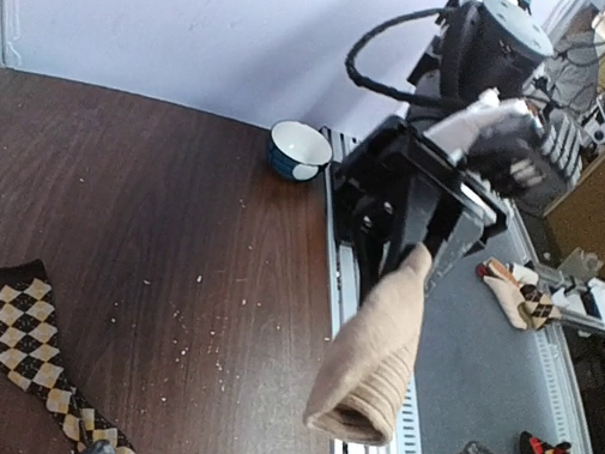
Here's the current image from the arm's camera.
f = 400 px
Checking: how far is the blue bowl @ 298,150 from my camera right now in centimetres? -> 69.3 centimetres.
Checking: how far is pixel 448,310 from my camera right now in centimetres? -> 63.9 centimetres.
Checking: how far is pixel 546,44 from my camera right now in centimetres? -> 21.2 centimetres.
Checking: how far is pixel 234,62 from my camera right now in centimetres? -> 73.5 centimetres.
